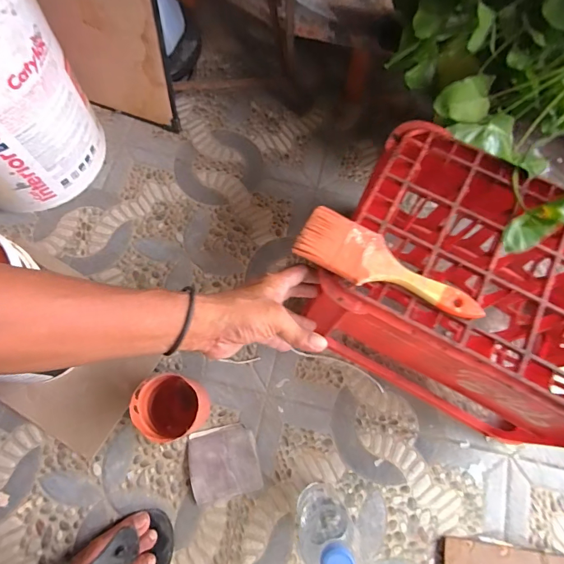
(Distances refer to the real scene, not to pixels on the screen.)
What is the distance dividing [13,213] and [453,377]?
78.0cm

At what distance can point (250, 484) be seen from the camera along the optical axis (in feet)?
1.847

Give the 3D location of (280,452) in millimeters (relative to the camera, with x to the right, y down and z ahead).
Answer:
(-3, 268, 596)

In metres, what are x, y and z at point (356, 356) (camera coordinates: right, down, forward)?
(0.121, 0.122, 0.616)

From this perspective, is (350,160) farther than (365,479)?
Yes

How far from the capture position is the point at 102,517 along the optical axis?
0.555 meters

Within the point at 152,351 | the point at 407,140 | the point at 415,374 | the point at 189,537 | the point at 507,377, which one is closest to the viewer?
the point at 152,351

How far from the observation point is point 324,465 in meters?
0.591

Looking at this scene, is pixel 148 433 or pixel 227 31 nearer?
pixel 148 433

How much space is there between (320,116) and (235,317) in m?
0.590

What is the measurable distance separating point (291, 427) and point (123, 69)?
68.1cm

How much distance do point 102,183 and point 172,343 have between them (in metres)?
0.512

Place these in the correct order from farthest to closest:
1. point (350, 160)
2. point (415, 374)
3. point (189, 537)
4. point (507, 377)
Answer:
point (350, 160) > point (415, 374) > point (189, 537) > point (507, 377)

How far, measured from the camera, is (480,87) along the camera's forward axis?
0.551 m

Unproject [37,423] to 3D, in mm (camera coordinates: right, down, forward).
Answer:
(-382, 222, 592)

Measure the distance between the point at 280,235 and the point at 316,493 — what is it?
431 mm

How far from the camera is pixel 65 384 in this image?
604 mm

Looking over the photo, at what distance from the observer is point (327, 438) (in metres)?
0.606

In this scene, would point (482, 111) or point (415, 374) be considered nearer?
point (482, 111)

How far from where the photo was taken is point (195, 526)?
55.6 centimetres

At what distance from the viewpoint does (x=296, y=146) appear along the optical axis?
0.778 metres

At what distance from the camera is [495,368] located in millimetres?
393

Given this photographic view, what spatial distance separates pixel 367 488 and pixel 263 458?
167 millimetres
